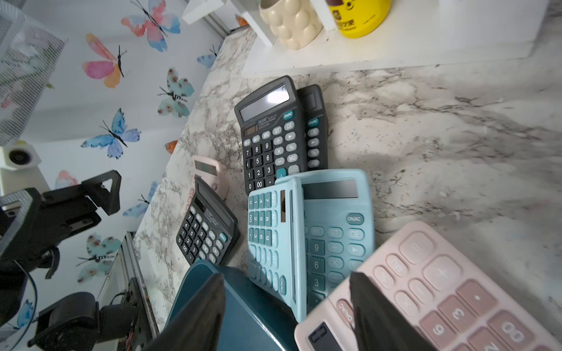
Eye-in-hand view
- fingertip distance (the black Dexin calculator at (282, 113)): 22.1 centimeters
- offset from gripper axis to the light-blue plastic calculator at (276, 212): left by 0.9 centimeters, down by 5.2 centimeters
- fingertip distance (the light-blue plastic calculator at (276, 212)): 13.5 centimeters
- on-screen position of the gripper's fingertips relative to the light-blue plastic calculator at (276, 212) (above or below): below
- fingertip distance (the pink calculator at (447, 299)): 12.8 centimeters
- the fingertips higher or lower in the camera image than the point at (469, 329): higher
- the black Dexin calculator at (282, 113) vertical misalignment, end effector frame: up by 3.6 centimeters
